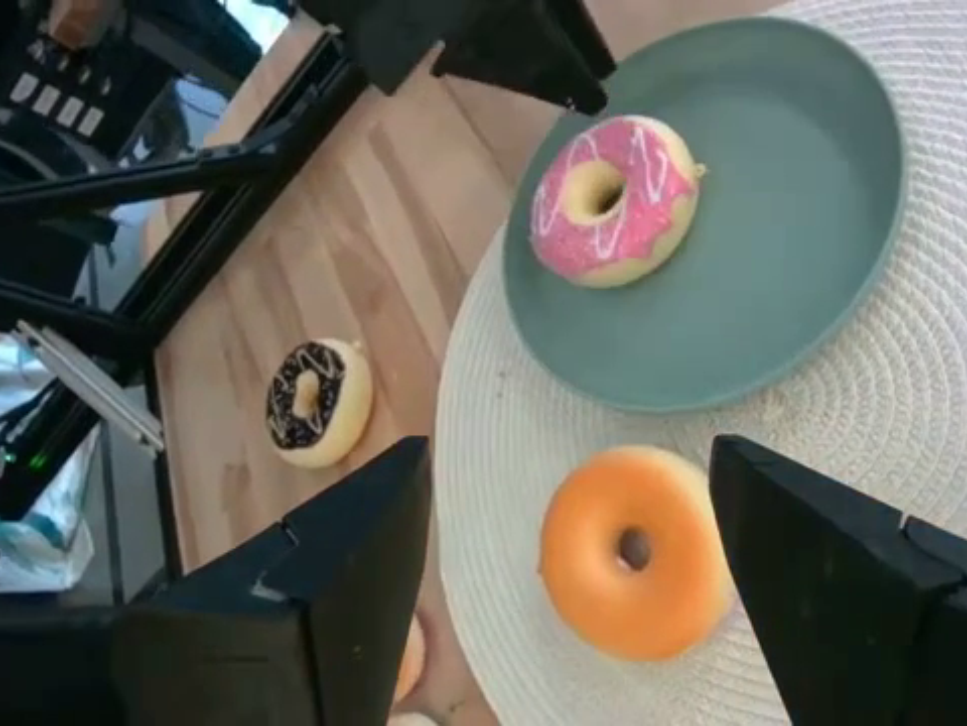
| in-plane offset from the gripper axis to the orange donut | 3.4cm to the right; 10.3cm down |
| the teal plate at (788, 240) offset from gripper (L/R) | 9.9cm to the right |
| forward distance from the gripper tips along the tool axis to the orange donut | 11.8cm |
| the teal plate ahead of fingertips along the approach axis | 17.5cm |
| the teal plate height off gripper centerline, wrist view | 0.7cm up |
